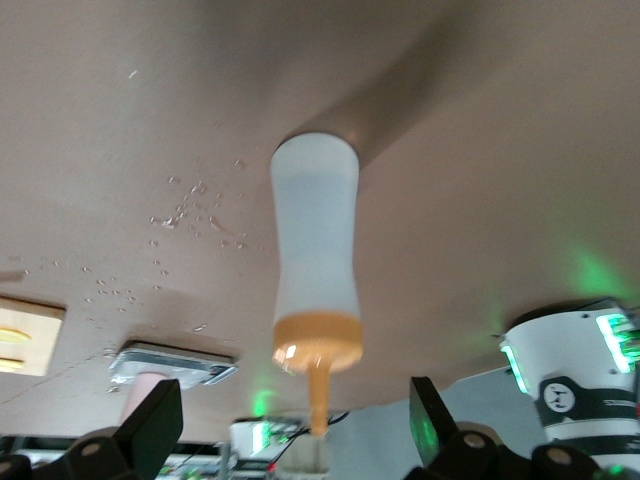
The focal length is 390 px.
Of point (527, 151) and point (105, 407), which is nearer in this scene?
point (527, 151)

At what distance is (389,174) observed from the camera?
12.90 inches

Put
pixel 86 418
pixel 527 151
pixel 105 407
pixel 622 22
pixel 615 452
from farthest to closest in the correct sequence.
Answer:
pixel 86 418
pixel 105 407
pixel 615 452
pixel 527 151
pixel 622 22

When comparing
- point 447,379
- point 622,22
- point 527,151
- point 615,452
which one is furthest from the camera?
point 447,379

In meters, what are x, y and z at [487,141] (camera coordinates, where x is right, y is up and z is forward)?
(0.128, 0.077, 0.298)

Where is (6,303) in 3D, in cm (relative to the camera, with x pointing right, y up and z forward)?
(-40.8, -8.0, 49.5)

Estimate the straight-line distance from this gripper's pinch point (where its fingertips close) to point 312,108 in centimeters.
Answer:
18.7

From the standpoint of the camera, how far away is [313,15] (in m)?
0.217

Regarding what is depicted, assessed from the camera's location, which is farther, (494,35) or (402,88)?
(402,88)

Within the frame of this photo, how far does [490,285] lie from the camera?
1.649 feet

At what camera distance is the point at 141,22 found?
21.7 cm

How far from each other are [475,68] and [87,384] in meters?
1.001

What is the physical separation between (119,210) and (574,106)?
0.384m

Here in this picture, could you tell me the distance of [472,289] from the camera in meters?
0.513

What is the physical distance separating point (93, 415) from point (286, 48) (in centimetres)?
133.9

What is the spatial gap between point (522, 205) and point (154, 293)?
44.1cm

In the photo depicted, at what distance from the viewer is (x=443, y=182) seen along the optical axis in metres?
0.337

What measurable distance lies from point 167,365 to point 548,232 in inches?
23.29

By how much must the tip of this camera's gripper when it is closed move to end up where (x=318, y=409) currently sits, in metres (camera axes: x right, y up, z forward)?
(0.009, -0.035, 0.055)

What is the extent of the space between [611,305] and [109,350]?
0.811m

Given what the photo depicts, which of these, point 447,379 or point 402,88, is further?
point 447,379

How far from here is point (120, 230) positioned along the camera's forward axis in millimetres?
385

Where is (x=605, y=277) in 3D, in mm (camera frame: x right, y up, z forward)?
(364, -46, 493)

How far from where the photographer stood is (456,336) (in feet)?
2.168

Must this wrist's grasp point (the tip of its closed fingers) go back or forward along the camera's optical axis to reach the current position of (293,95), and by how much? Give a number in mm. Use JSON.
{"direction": "forward", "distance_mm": 97}

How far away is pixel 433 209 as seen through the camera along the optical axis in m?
0.368

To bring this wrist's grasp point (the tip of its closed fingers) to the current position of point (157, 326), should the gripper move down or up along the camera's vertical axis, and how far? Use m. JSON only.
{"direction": "down", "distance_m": 0.071}
